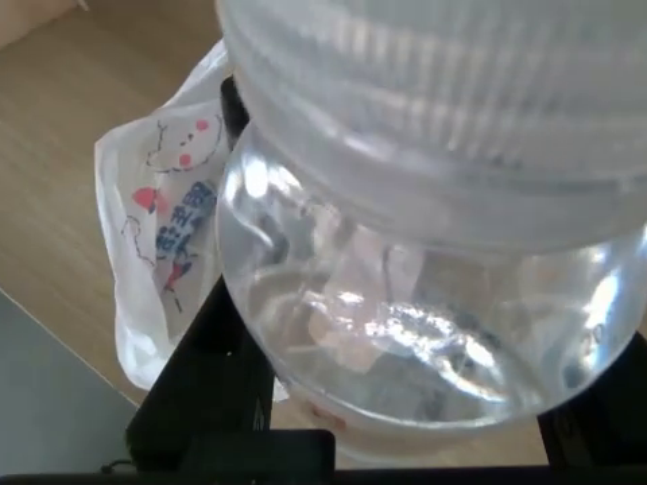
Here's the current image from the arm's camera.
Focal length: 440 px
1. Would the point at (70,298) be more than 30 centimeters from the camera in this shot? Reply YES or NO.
YES
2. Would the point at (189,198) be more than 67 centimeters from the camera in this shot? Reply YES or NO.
NO
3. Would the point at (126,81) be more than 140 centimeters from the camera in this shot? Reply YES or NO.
NO
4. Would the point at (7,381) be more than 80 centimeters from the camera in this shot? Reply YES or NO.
YES
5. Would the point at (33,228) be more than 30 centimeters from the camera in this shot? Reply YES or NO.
YES
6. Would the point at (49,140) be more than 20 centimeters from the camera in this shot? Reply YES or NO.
YES
